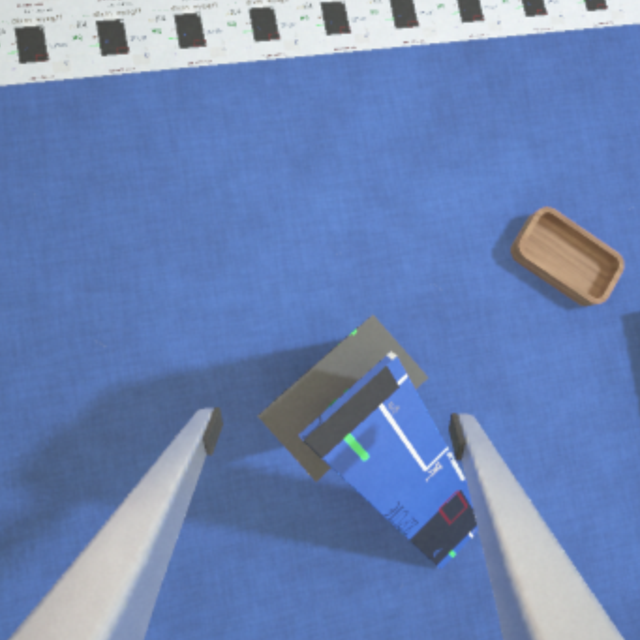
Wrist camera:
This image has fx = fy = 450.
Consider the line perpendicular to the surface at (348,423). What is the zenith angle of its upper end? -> about 45 deg
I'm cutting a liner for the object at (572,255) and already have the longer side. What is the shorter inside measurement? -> about 3 cm
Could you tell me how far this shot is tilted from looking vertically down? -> about 8 deg
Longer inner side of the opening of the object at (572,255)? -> about 6 cm
